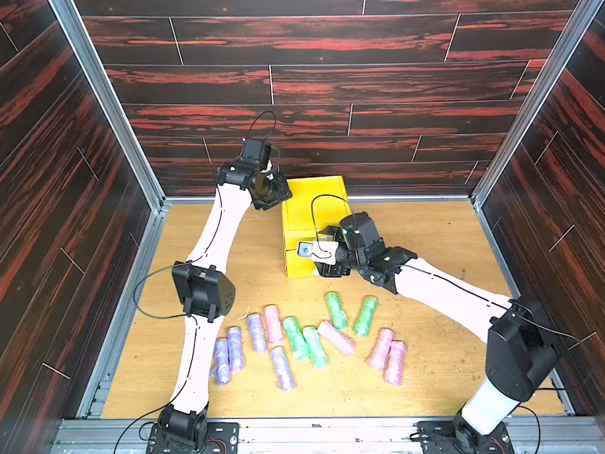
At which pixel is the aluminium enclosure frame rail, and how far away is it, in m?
(567, 444), 0.745 m
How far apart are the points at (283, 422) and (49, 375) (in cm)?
53.2
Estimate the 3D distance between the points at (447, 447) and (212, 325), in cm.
58.1
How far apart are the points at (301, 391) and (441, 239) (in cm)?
66.6
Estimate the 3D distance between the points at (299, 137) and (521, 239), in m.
0.751
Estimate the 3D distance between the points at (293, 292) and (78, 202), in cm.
61.5
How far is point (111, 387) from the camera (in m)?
0.835
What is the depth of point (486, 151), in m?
1.098
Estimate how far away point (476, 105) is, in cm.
98.2
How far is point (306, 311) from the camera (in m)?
0.957
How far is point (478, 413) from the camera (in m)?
0.615
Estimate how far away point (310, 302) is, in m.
0.975
